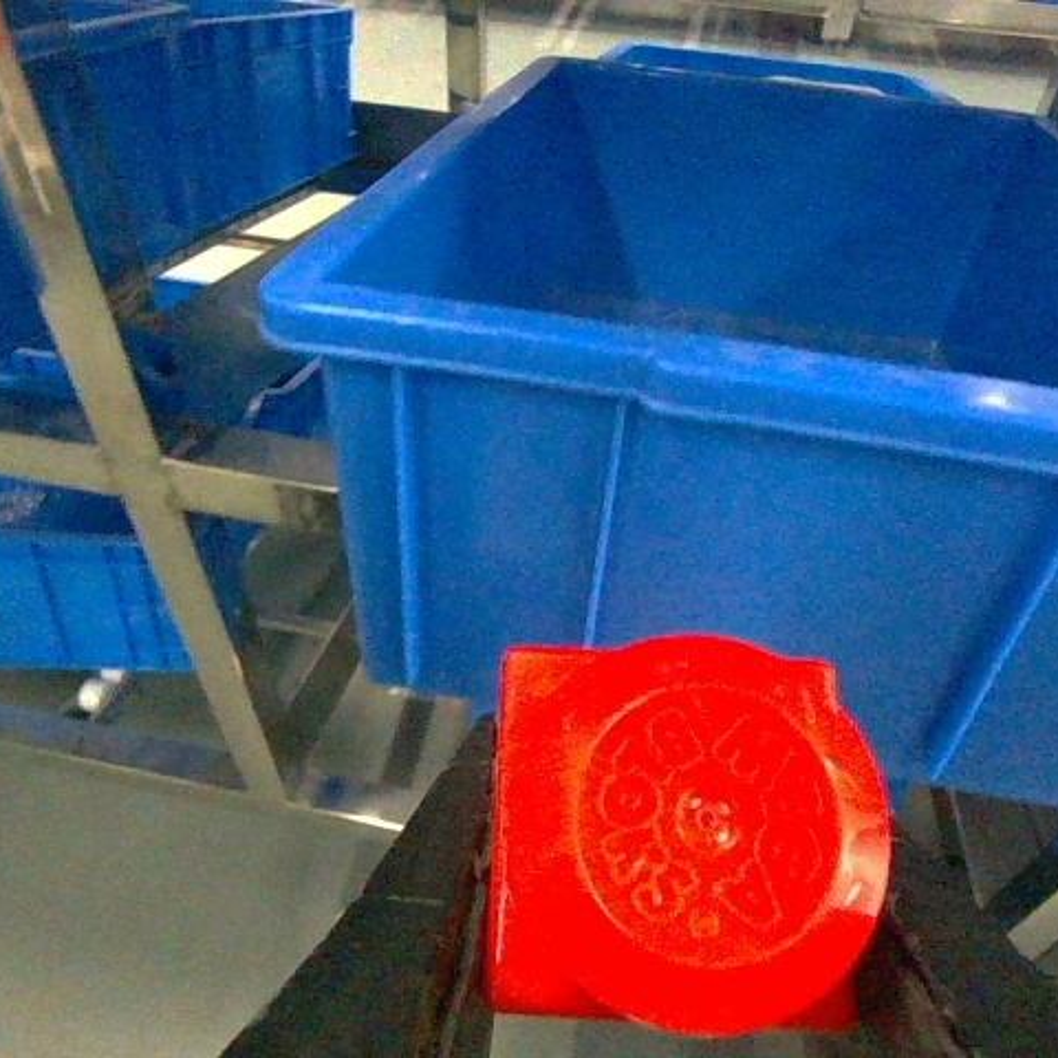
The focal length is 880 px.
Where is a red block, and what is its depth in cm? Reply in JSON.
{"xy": [686, 834], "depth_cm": 7.1}
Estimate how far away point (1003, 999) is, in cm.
6.3
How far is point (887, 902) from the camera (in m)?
0.07
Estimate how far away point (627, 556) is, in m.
0.28
